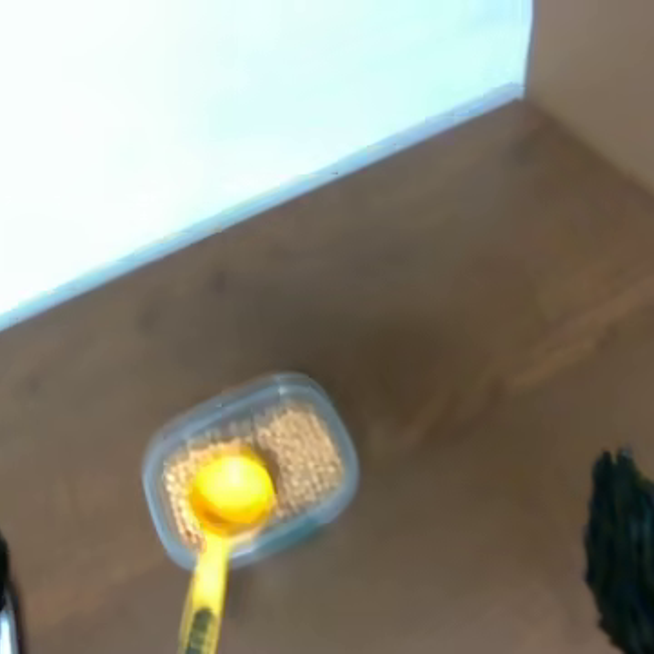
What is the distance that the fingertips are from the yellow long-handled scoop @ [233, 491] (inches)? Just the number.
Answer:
14.5
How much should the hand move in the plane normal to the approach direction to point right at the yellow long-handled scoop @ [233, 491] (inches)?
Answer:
1.3 to the left and 9.1 down
